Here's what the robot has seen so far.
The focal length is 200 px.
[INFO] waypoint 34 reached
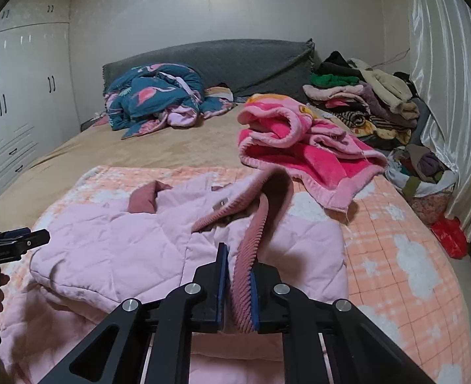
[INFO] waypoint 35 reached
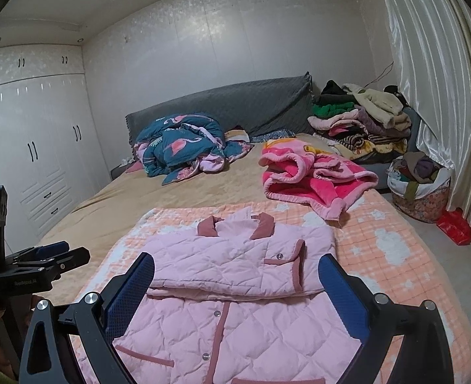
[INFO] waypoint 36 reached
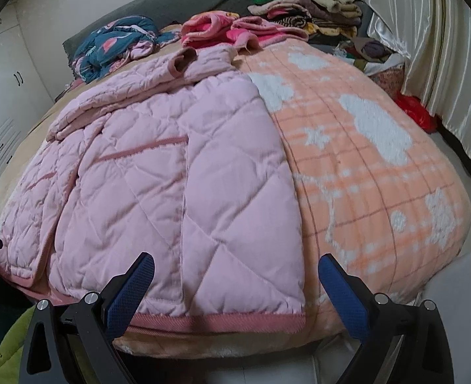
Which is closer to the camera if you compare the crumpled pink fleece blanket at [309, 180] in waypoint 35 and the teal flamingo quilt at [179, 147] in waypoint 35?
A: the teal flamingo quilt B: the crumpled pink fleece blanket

B

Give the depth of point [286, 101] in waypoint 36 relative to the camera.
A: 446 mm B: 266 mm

B

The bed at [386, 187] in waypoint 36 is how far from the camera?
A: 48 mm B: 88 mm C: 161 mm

C

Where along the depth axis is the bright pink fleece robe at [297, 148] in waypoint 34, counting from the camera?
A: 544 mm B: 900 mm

A

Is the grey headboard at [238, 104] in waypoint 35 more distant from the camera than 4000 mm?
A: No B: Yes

A

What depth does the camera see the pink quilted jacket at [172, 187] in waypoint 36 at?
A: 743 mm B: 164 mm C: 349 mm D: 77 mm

B

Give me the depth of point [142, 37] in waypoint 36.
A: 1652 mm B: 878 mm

B

